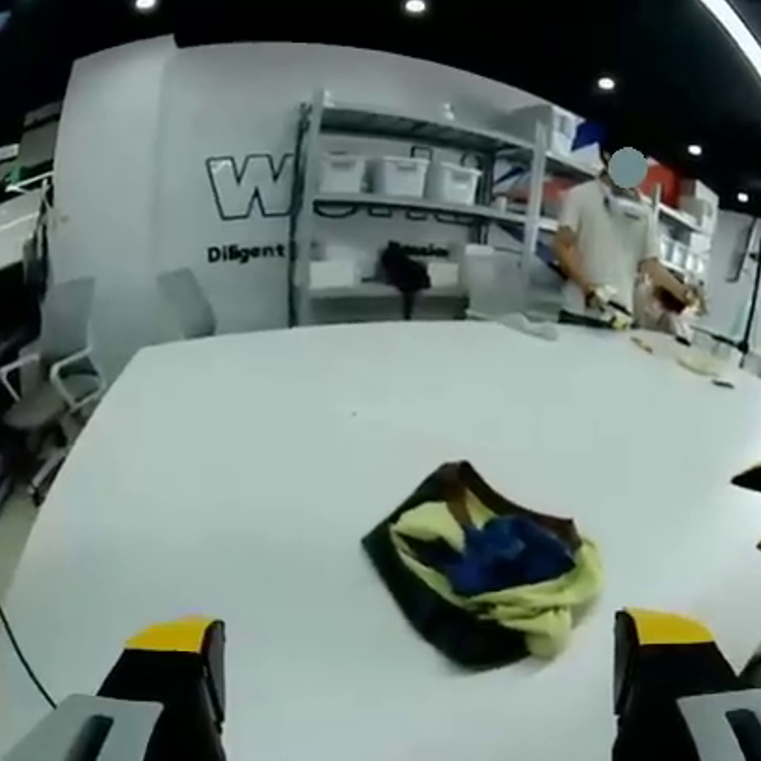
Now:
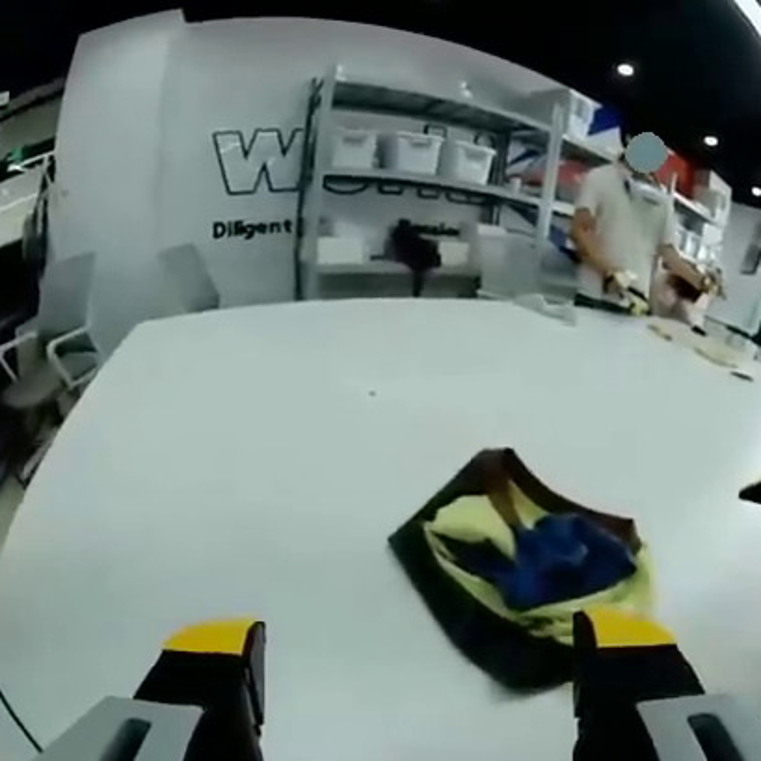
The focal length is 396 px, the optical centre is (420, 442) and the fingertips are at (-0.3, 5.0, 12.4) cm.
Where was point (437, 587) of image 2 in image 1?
[400, 580]
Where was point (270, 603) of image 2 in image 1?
[251, 600]
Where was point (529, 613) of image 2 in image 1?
[474, 599]
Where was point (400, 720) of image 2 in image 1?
[366, 692]
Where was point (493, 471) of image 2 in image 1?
[452, 481]
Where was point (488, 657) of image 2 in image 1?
[440, 639]
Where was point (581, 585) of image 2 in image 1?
[523, 576]
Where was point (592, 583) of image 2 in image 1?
[533, 574]
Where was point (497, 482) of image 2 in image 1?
[455, 491]
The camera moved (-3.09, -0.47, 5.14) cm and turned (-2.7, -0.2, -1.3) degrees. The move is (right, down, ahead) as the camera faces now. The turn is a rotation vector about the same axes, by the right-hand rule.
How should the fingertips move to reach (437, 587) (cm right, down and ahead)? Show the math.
Same point in image 1: (400, 580)
Lens distortion: too large to triangulate
Depth: about 27.9 cm
Right of the camera: about 1.3 cm
Down from the camera: about 10.8 cm
From the fingertips = (right, down, depth) - fingertips = (1.3, 10.8, 27.9) - (-0.3, 5.0, 12.4) = (1.6, 5.8, 15.5) cm
Between the fingers? no
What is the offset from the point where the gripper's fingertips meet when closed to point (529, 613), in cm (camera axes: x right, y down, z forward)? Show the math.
Same point in image 1: (474, 599)
Lens distortion: too large to triangulate
Depth: about 23.2 cm
Right of the camera: about 7.0 cm
Down from the camera: about 11.0 cm
From the fingertips = (right, down, depth) - fingertips = (7.0, 11.0, 23.2) - (-0.3, 5.0, 12.4) = (7.3, 6.0, 10.8) cm
Between the fingers? no
